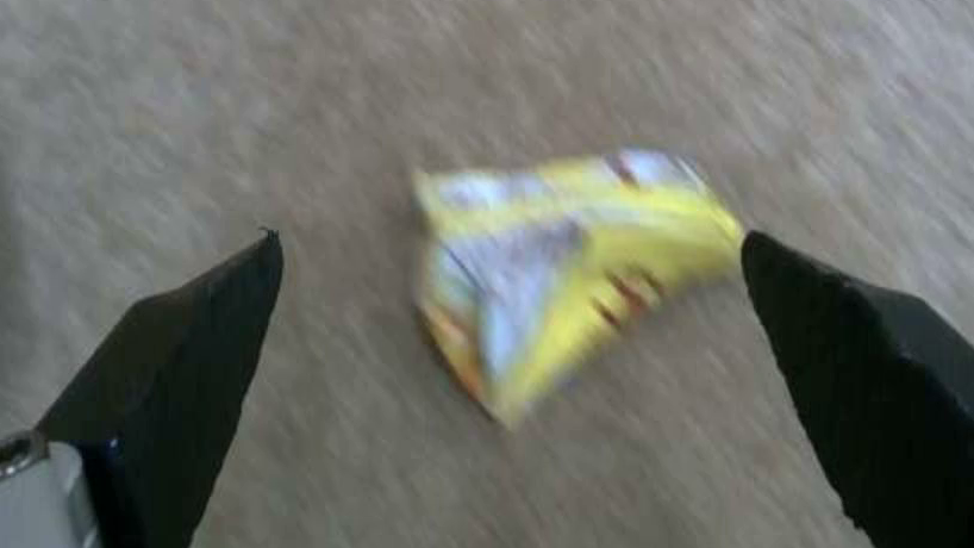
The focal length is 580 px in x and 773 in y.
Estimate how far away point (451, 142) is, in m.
0.221
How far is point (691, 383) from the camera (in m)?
0.185
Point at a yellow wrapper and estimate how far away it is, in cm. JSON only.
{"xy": [564, 271], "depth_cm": 18.8}
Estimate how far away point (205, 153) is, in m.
0.236
